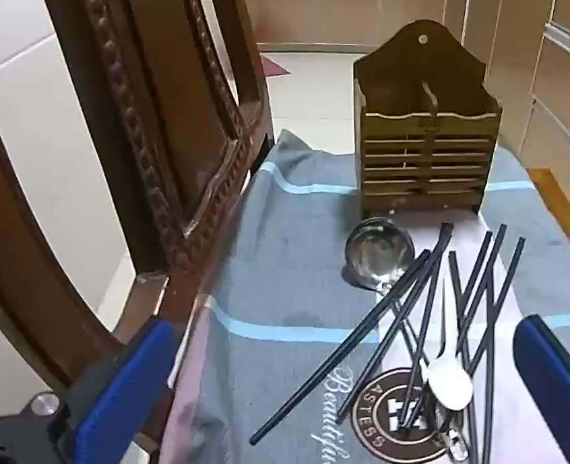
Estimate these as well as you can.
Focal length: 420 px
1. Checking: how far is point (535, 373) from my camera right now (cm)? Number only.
8.7
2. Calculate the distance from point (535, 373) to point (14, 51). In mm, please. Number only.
776
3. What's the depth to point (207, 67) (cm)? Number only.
33.8
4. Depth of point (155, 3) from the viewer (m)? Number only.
0.254
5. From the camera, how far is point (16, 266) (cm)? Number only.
14.5
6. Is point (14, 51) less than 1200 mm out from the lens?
yes
